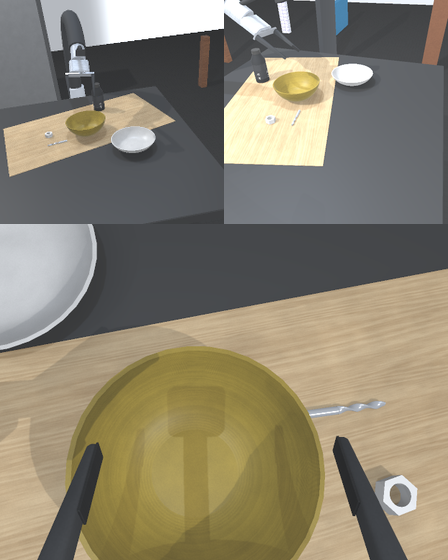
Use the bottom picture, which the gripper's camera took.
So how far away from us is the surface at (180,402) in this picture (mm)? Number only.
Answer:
283
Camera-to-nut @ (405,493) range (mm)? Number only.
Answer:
296
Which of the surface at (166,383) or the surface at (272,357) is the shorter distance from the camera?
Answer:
surface at (166,383)
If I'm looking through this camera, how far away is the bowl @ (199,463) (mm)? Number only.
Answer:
283
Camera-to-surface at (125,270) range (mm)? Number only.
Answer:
319
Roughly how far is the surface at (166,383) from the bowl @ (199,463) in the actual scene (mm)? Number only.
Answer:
63
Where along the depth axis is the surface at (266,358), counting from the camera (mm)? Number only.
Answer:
315
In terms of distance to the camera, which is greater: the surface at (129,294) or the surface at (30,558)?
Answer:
surface at (129,294)
